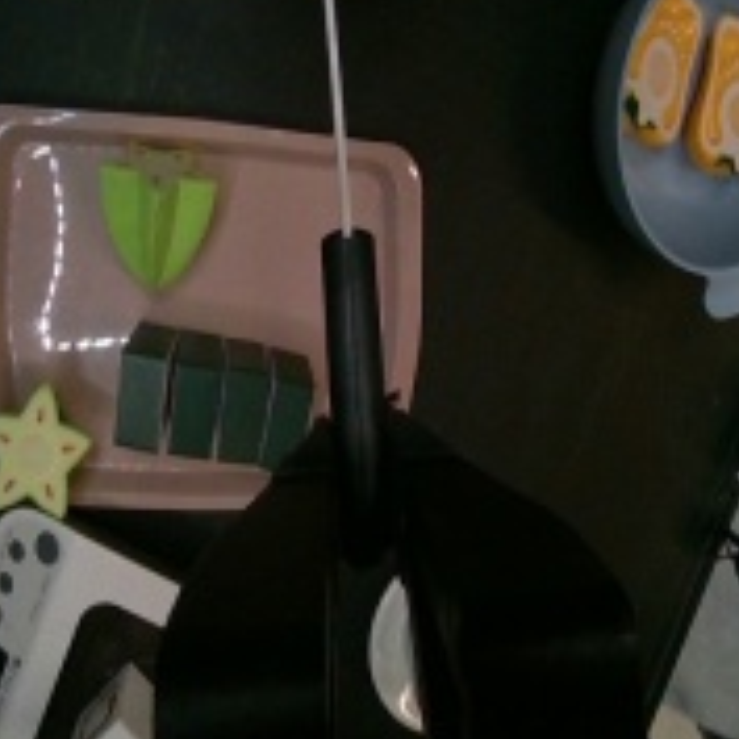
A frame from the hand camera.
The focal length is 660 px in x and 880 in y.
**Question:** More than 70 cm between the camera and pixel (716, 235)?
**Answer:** No

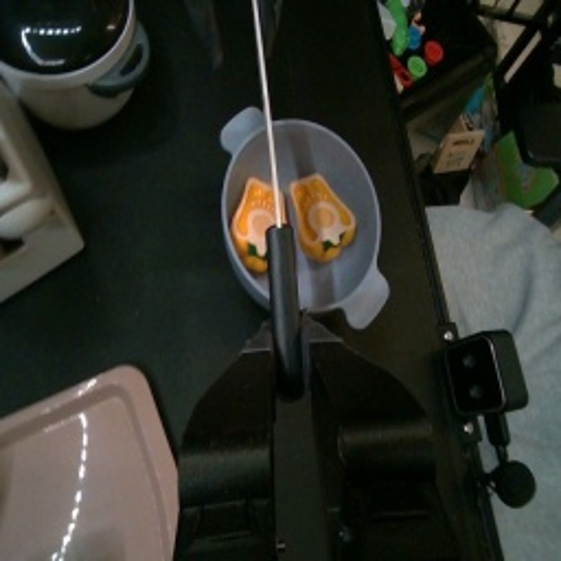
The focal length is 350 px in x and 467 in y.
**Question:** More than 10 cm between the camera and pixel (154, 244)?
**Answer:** Yes

